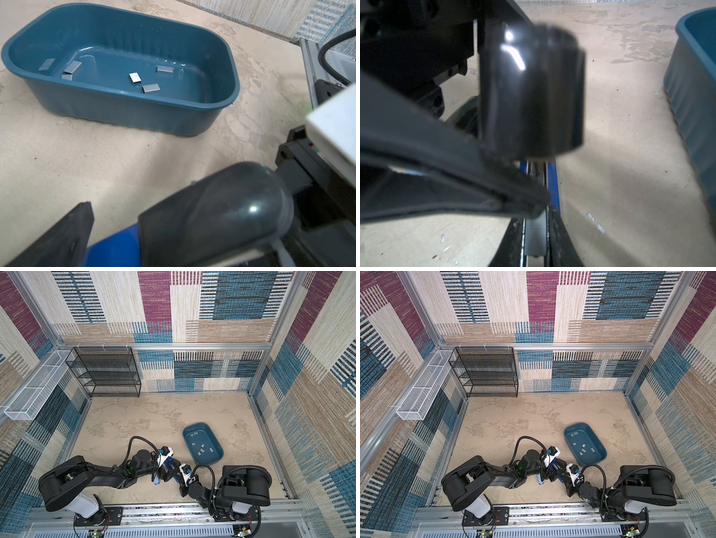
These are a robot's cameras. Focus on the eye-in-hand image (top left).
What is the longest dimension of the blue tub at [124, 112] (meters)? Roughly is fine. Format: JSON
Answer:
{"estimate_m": 0.24}
